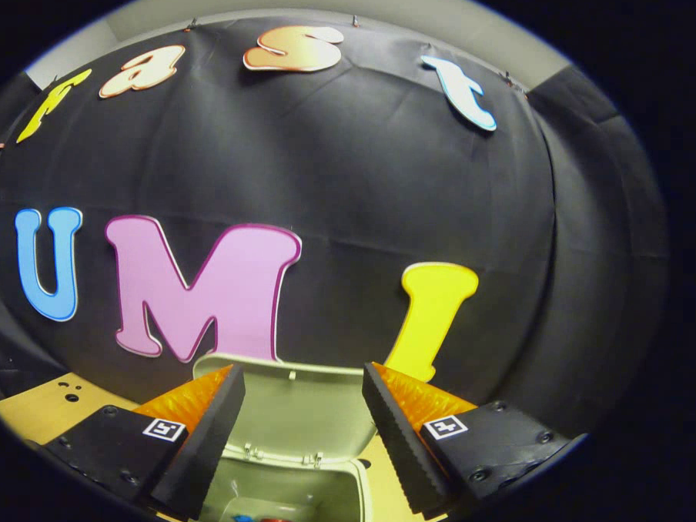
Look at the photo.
the depth at the spot at pixel (161, 413)? I need it in m.
0.060 m
Roughly how far is the spot at pixel (494, 234) from the spot at pixel (239, 253) in the actual scene? I need it in m.
0.466 m
The spot at pixel (405, 280) — depth? I need it in m.
0.402 m
The spot at pixel (361, 150) is how far from the camera? I need it in m.
0.364 m
Quick sanity check: the spot at pixel (494, 234) more than 0.2 m out from the camera?
Yes
which one closer to camera, the spot at pixel (254, 362) or the spot at pixel (259, 128)?
The spot at pixel (254, 362)
How far does the spot at pixel (239, 253) lie from the point of view of this shot? I need it in m.
0.341 m
distance from the spot at pixel (259, 128) to the spot at pixel (254, 362)? I need it in m.
0.372 m
